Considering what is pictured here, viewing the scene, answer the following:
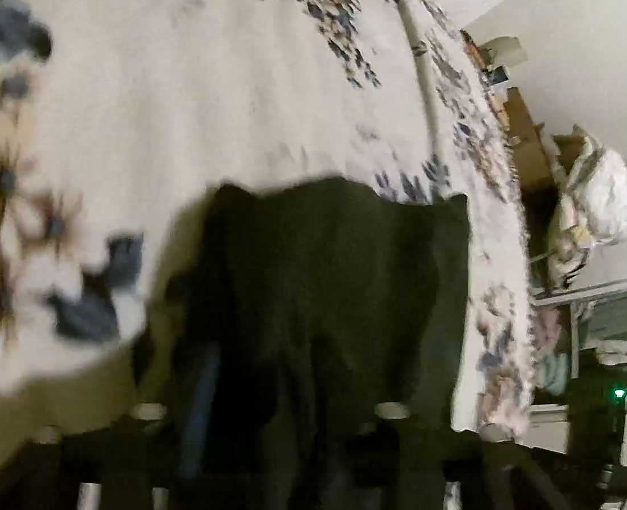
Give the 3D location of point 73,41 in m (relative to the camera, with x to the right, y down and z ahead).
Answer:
(-0.108, -0.102, 0.110)

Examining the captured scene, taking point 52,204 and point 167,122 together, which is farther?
point 167,122

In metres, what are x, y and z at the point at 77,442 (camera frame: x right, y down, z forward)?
(-0.055, 0.046, 0.060)

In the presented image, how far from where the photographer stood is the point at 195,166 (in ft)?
0.499

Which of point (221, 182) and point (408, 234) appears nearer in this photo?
point (221, 182)

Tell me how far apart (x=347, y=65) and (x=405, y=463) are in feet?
1.016

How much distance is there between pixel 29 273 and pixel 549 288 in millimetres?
2165

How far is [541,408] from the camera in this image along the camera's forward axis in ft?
6.547

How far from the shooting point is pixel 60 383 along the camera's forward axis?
92mm

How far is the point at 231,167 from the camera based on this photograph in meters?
0.168

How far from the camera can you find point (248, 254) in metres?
0.144

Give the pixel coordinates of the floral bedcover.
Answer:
(207, 96)

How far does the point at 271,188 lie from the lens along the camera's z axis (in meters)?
0.184

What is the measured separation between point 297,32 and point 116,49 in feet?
0.526

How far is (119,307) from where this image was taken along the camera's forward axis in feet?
0.380

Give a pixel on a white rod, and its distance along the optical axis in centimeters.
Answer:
[420, 57], 43.9 centimeters

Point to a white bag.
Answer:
(598, 198)

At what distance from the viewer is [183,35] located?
0.158 metres

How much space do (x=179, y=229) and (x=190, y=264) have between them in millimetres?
16

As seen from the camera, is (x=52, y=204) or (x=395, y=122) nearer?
(x=52, y=204)
